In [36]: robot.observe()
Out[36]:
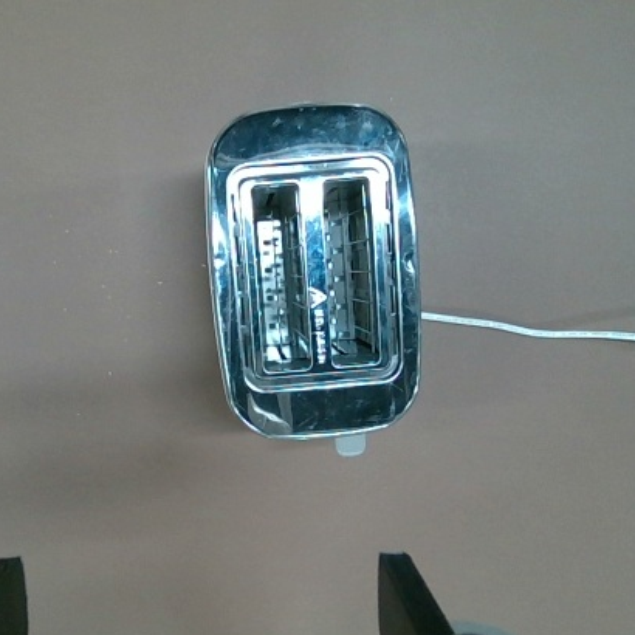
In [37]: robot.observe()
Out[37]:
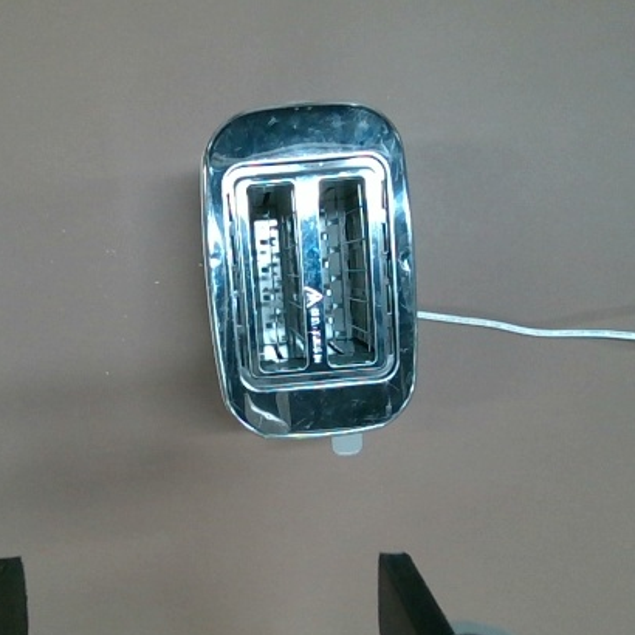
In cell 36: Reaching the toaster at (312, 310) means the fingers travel 66 mm right, 54 mm up and 296 mm forward.
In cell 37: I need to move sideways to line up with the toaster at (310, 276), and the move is 64 mm right.
